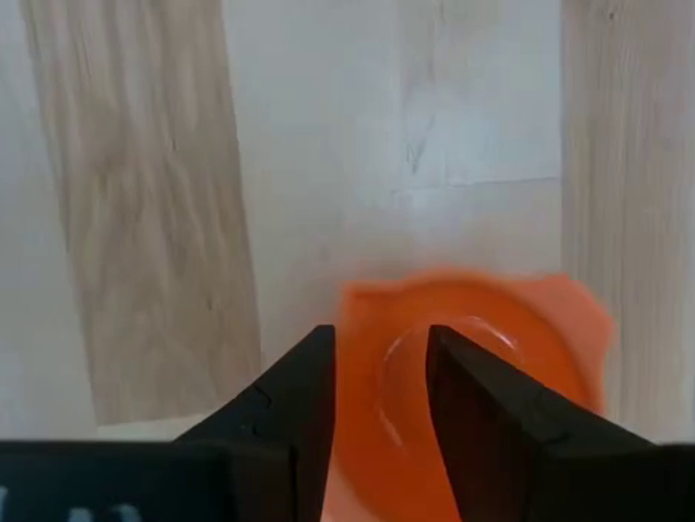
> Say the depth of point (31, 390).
122 mm.
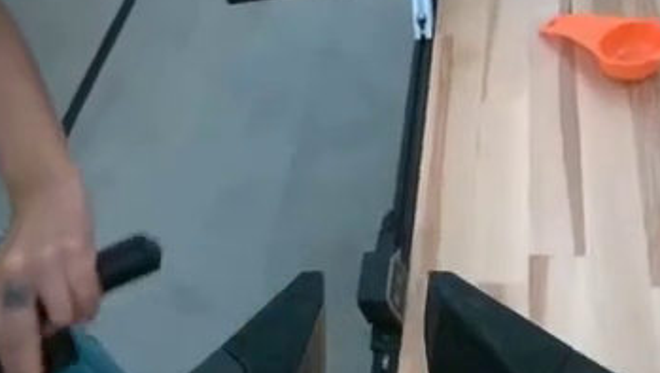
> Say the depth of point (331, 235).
1586 mm.
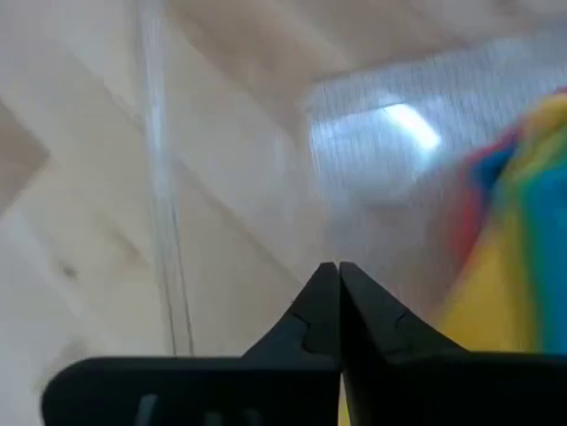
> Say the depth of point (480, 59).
154 mm.
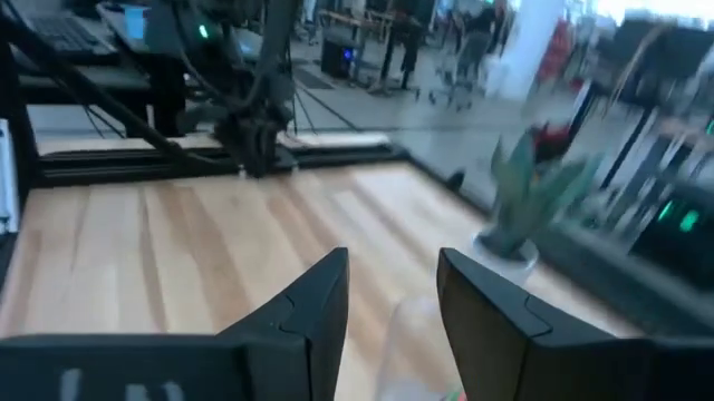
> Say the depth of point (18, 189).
501 mm.
